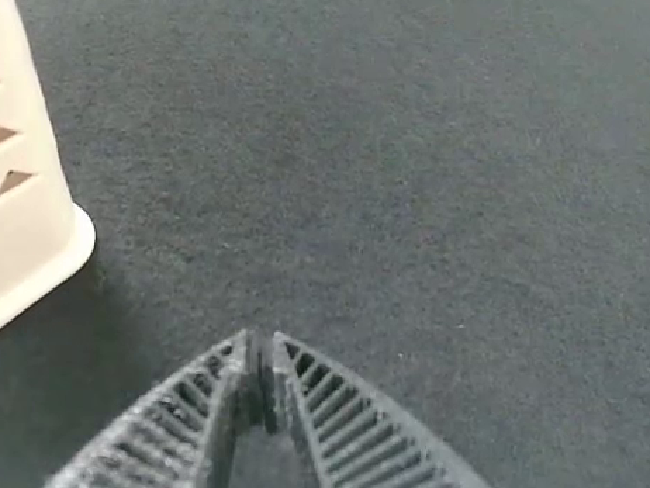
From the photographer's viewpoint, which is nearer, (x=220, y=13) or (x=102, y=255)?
(x=102, y=255)

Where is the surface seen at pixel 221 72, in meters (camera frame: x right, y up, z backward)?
(-0.044, 0.072, -0.272)

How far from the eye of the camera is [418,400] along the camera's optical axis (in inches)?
7.48

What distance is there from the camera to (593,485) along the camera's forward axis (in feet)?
0.589

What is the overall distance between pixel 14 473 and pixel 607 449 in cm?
16.5

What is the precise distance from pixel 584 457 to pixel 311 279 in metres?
0.098

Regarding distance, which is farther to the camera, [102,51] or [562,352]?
[102,51]

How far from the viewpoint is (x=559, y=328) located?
21.0cm

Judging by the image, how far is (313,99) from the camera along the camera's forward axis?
26.7 cm

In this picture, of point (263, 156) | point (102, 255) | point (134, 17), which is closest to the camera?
point (102, 255)

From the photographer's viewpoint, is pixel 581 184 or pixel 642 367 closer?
pixel 642 367

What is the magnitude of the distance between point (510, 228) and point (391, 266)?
0.160ft

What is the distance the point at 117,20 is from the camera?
28.8cm

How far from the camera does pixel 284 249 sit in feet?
0.719

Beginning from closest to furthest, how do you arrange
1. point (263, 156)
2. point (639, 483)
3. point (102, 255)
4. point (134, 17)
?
point (639, 483)
point (102, 255)
point (263, 156)
point (134, 17)

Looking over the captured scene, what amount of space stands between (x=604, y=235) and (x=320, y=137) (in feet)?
0.368

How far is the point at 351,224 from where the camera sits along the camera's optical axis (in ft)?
0.750

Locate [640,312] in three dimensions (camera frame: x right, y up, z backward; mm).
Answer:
(106, -23, -217)

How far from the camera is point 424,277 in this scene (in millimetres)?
217

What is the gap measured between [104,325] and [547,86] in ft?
0.689

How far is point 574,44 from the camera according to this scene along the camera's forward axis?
306 millimetres

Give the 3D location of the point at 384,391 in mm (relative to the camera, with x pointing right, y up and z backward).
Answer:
(18, -44, -190)

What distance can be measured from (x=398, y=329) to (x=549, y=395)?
0.161 ft
